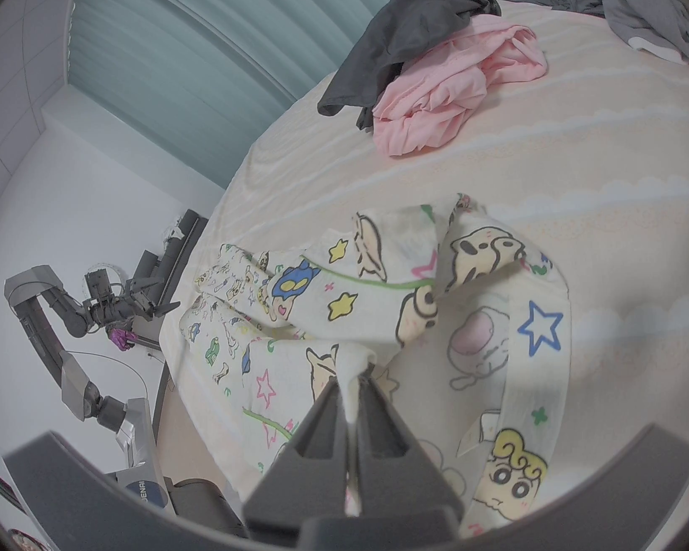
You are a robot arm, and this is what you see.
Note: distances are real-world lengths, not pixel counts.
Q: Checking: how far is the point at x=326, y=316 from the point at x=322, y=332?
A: 1.1cm
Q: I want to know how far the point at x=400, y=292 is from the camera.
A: 9.7cm
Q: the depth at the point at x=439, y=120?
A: 16.1cm
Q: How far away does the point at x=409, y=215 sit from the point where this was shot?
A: 9.6cm
